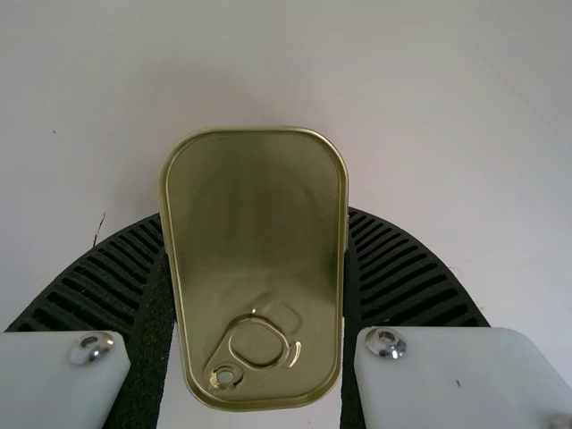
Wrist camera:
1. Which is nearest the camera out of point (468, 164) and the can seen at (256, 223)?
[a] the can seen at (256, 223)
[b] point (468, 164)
a
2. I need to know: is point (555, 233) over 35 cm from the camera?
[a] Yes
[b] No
b
